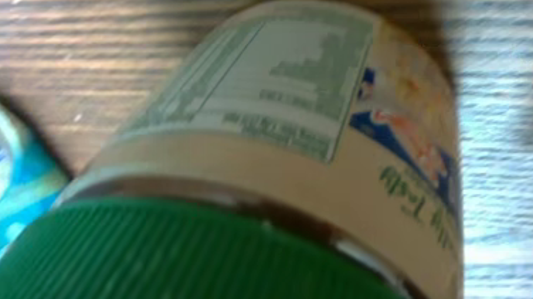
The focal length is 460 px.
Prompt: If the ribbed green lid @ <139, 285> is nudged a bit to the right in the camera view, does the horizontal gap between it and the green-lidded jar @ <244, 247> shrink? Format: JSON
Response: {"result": "yes"}

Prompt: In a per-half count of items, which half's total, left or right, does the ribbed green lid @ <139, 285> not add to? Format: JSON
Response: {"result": "right"}

